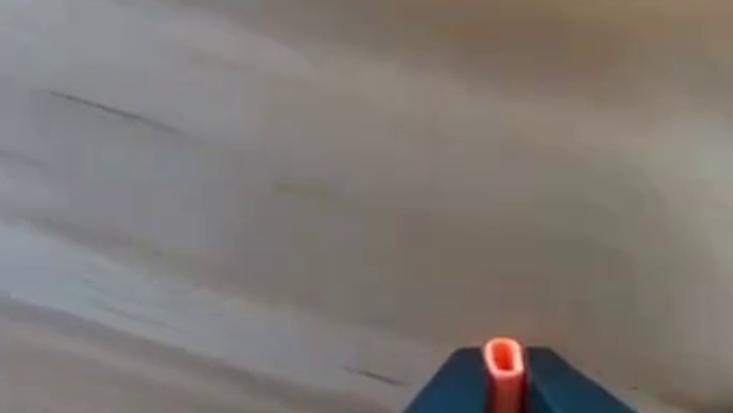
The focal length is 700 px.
(1) What distance is the spot at (241,243) from the camera at in centimetres? Number only.
Solution: 13.0
(2) What distance is the spot at (582,78) from the camera at in centimetres? Number only.
Solution: 12.0
(3) What distance is the spot at (587,35) from the camera at in centimetres? Number only.
Solution: 12.0
(4) What distance is the spot at (61,286) from the camera at in centimetres? Number only.
Solution: 13.7
(5) What distance is the spot at (139,91) from the camera at in centimetres? Number only.
Solution: 13.7
(6) What distance is the spot at (507,55) from the camera at in centimetres? Number only.
Solution: 12.3
